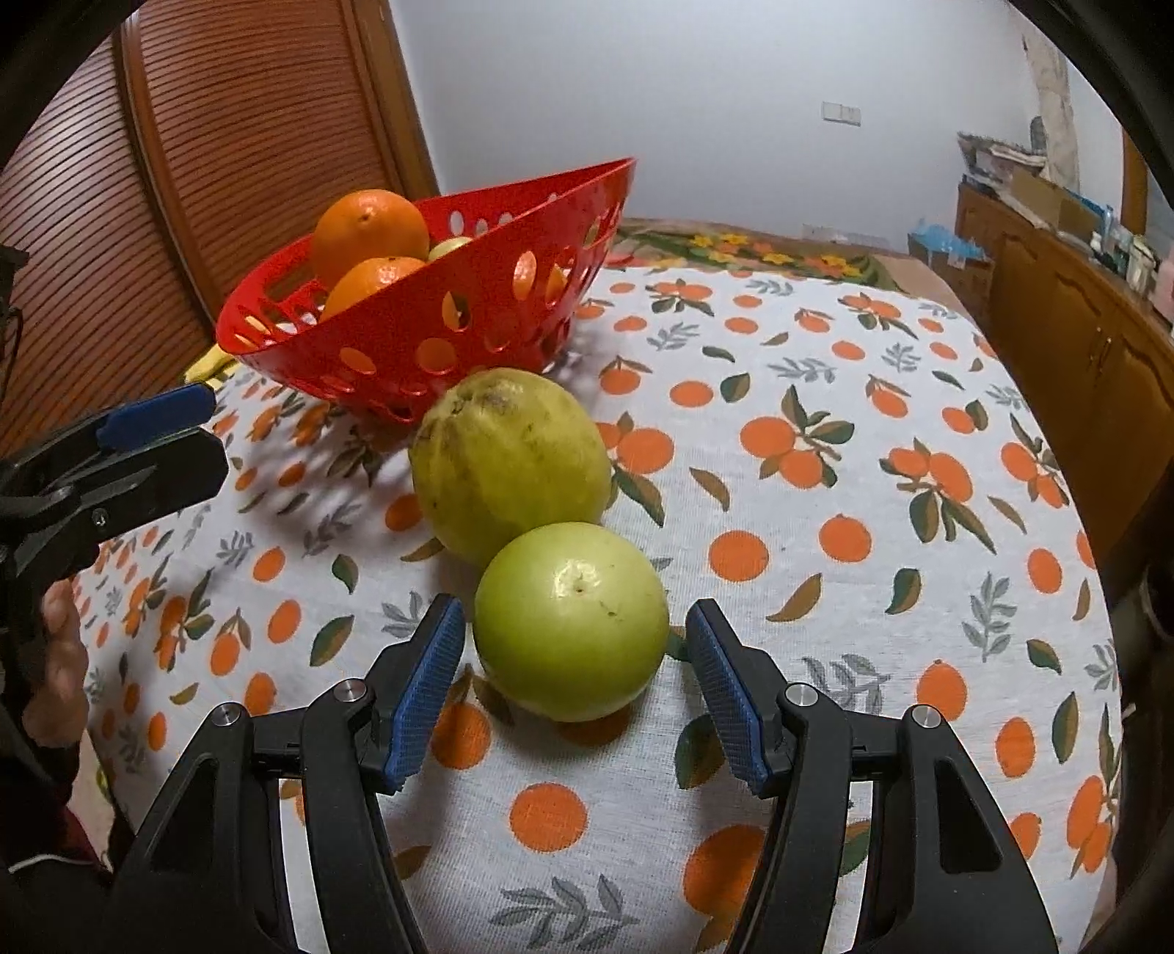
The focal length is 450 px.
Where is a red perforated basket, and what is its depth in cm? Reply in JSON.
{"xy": [412, 323], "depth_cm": 13.9}
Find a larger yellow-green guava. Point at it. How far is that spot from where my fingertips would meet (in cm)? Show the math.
Where the fingertips would meet: at (578, 611), depth ≈ 12.9 cm
Larger yellow-green guava: at (507, 458), depth ≈ 11.7 cm
Forward = object depth - fingertip depth = 11.7 - 12.9 = -1.2 cm
Right of the fingertips ≈ -1.9 cm
Down from the fingertips ≈ -4.4 cm
Distance = √(forward² + right² + down²) = √((-1.2)² + (-1.9)² + (-4.4)²) = 4.9 cm
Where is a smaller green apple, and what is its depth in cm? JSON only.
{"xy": [573, 619], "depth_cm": 9.1}
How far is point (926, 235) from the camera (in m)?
1.151
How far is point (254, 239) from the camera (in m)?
0.692
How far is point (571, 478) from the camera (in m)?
0.125
